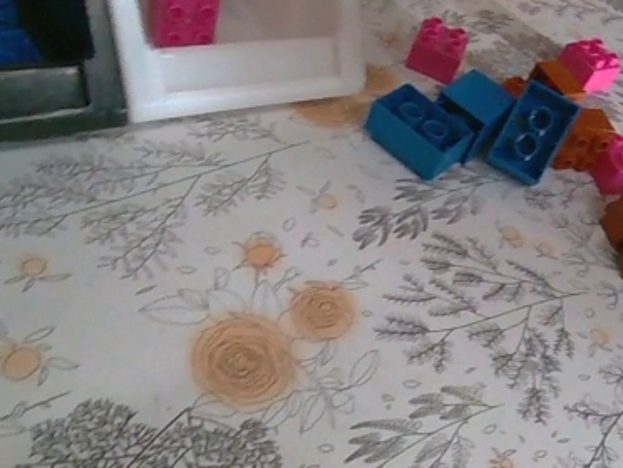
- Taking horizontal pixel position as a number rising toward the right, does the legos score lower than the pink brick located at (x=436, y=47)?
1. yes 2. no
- 2. no
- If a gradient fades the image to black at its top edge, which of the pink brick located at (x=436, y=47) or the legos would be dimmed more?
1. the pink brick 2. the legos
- 1. the pink brick
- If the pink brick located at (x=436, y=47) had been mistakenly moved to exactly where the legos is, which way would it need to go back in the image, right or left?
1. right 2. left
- 2. left
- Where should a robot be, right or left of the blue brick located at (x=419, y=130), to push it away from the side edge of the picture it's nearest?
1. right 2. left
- 1. right
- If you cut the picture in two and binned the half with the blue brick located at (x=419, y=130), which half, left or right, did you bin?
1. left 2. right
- 2. right
